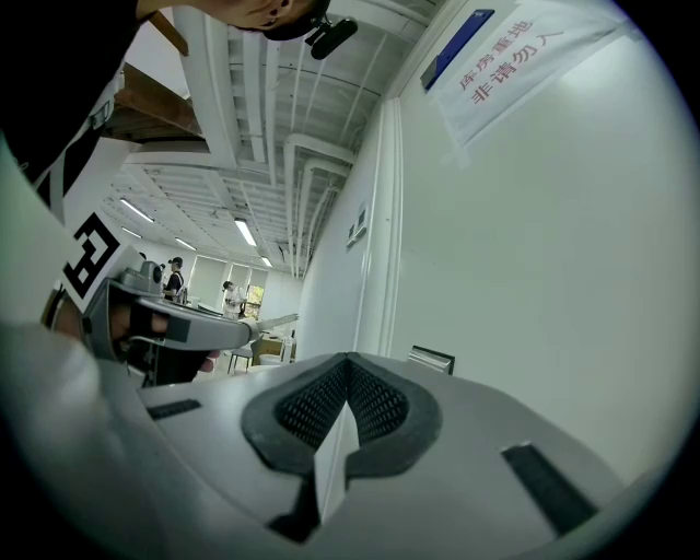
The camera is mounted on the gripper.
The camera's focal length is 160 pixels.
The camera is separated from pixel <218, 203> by one thousand nine hundred sixty millimetres.
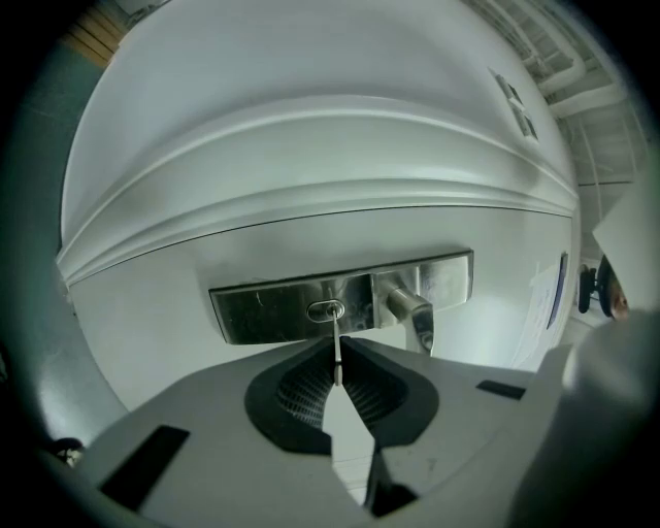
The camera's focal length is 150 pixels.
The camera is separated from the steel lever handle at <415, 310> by one hundred nine millimetres.
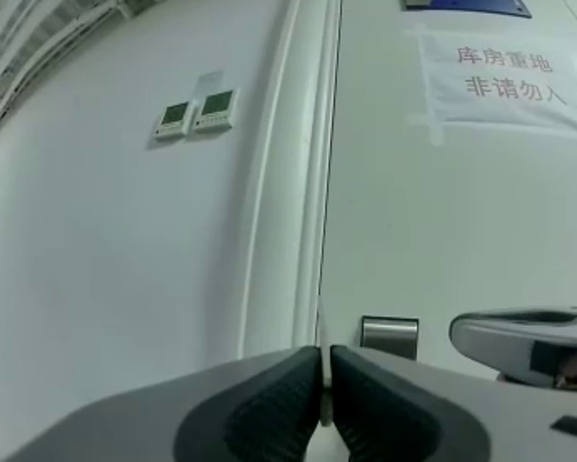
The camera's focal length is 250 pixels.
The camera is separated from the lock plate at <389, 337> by two hundred seventy-two millimetres.
